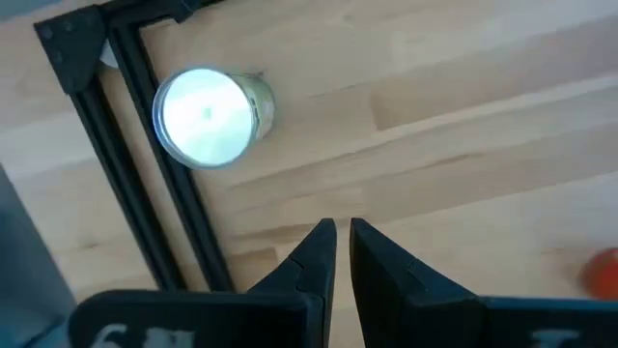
[INFO] the green-sided can at pixel (x=210, y=116) from gripper fingertips: 5 inches
